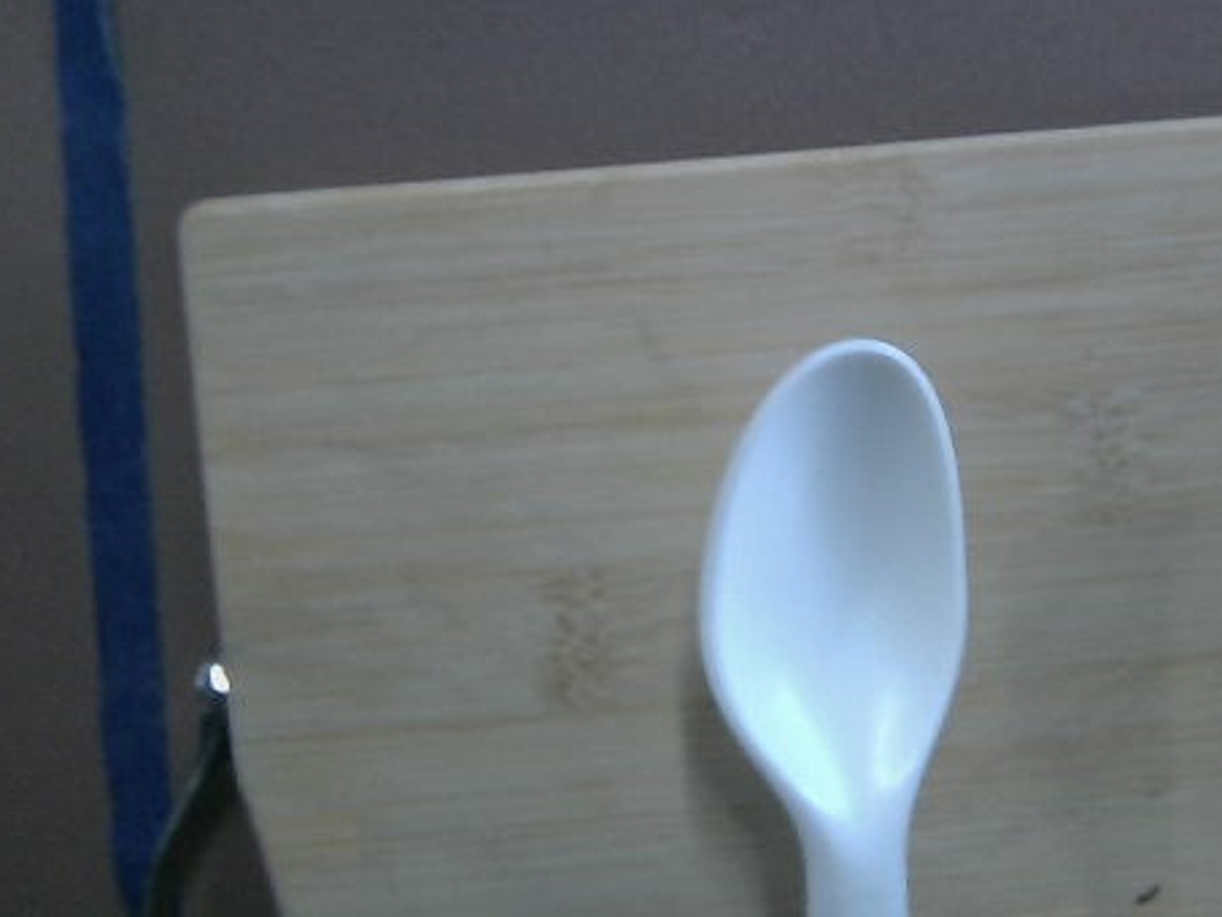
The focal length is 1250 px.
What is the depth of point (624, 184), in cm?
16.8
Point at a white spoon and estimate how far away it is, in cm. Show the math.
Location: (837, 543)
Edge pixels: (708, 674), (956, 674)
Size in pixels = 956 - 708 = 248 px
Actual size ≈ 3.1 cm
Distance from the camera = focal length · actual size / size in pixels = 1250 · 3.1 / 248 = 15.6 cm
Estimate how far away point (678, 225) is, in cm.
16.8
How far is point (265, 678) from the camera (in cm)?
17.0
